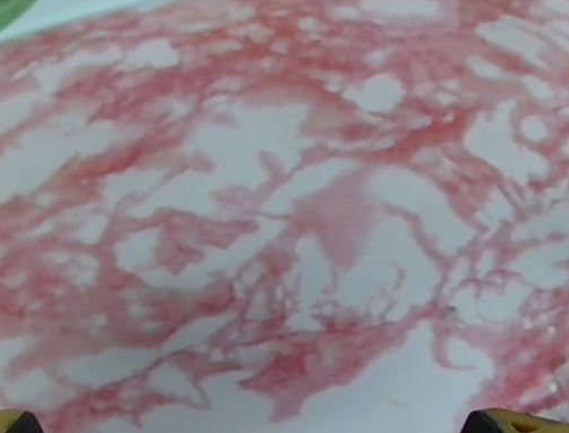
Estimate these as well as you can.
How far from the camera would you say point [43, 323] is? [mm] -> Its depth is about 258 millimeters.
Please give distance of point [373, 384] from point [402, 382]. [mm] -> Roughly 17 millimeters in a straight line.
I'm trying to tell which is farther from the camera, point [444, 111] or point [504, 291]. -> Point [444, 111] is more distant.
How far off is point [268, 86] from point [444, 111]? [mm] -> ~138 millimeters
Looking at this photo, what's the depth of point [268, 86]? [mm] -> That's 358 millimeters.
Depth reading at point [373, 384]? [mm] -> The camera is 248 millimeters from point [373, 384].
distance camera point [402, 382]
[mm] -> It's 249 millimeters away.
